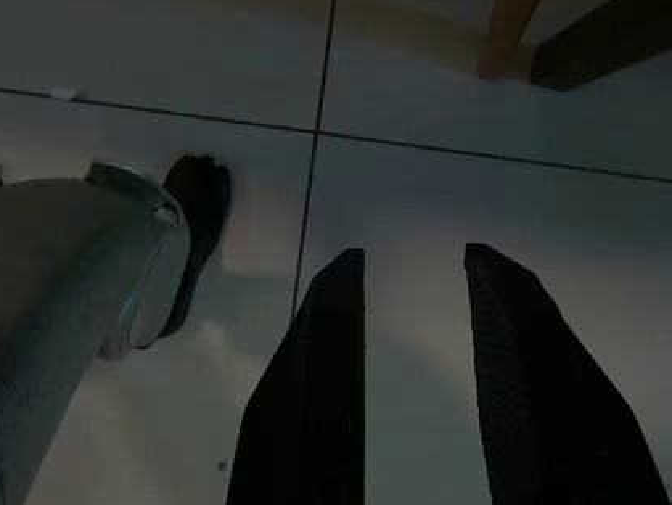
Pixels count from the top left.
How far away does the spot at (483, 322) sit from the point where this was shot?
Its depth is about 3.8 inches.
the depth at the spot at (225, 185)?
The camera is 26.4 inches from the spot at (225, 185).
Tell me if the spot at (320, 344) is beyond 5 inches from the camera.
no
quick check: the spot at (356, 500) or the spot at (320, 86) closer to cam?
That's the spot at (356, 500).
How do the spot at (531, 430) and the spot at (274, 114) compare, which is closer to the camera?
The closer one is the spot at (531, 430).
